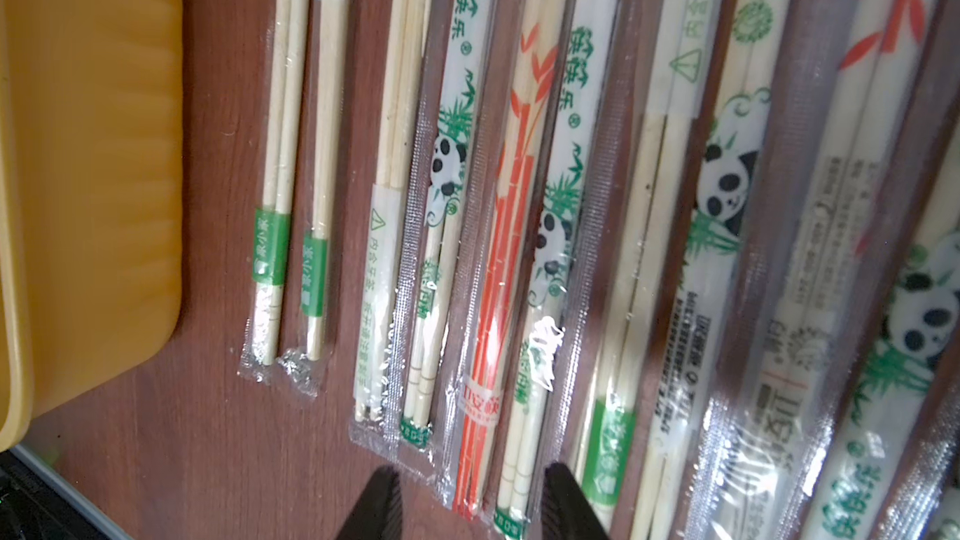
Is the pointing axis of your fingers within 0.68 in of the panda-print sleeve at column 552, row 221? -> no
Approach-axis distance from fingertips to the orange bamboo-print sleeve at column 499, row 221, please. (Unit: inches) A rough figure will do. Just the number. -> 2
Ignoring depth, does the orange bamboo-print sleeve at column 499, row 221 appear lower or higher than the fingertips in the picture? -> higher
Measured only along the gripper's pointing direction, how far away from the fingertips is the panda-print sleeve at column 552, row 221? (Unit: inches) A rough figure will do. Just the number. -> 2
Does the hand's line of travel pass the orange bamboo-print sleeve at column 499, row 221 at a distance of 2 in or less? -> yes
